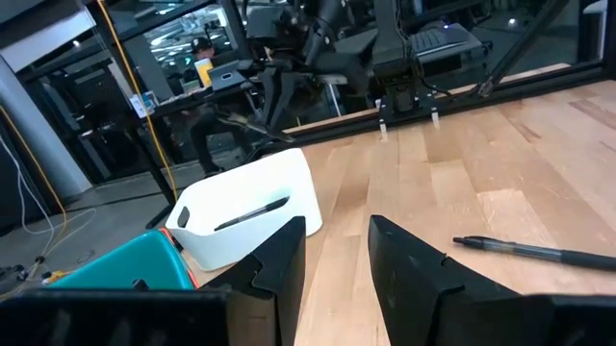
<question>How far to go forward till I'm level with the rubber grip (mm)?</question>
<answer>122</answer>
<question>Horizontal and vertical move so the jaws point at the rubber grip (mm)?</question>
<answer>right 212 and down 97</answer>
